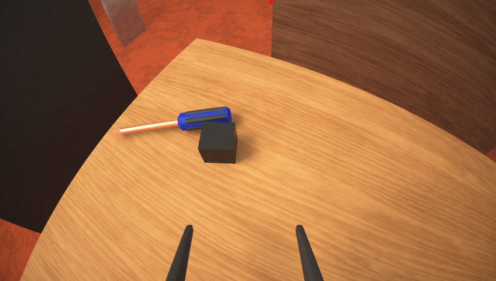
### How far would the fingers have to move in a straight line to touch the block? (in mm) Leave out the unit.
90

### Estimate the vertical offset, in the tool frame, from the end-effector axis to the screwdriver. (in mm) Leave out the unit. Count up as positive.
22

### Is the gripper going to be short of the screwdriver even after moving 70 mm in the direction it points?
Yep

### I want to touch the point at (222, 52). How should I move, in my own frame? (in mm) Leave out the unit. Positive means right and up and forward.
[-32, 77, 246]

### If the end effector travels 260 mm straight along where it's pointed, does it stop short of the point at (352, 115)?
Nope

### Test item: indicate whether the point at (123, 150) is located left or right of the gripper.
left

